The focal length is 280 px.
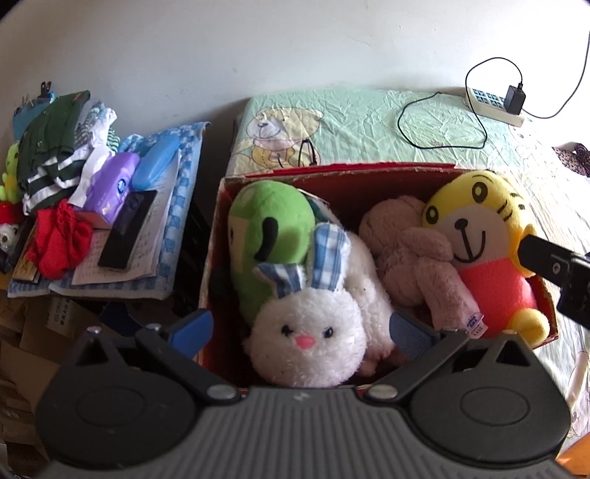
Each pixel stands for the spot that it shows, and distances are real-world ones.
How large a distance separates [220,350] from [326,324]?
0.087 meters

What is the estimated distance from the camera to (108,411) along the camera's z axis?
4.2 centimetres

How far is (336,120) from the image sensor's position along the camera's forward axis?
1.626 feet

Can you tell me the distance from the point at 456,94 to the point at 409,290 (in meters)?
0.623

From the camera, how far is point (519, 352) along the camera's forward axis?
6.7cm

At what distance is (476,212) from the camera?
0.644 feet

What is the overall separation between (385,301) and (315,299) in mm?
67

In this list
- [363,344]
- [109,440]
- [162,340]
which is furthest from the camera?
[363,344]

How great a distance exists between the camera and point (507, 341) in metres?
0.073

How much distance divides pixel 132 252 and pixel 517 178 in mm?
695

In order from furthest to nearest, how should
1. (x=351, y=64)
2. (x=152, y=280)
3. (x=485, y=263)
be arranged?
(x=351, y=64) → (x=152, y=280) → (x=485, y=263)

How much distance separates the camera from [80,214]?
1.227ft

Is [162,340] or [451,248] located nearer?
[162,340]

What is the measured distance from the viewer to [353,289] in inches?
7.44

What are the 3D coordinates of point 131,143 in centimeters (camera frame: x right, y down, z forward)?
(-42.6, -24.8, 54.7)

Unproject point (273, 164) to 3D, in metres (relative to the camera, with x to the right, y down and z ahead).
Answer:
(-0.051, -0.132, 0.438)

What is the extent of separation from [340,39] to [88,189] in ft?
1.910

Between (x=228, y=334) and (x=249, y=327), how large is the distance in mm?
19

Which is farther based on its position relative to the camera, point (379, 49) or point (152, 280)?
point (379, 49)

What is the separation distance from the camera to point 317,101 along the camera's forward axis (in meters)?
0.539

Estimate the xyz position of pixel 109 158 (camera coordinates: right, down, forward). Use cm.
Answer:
(-37.6, -16.6, 41.5)

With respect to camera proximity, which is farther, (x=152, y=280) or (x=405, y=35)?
(x=405, y=35)

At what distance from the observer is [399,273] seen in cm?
21.9
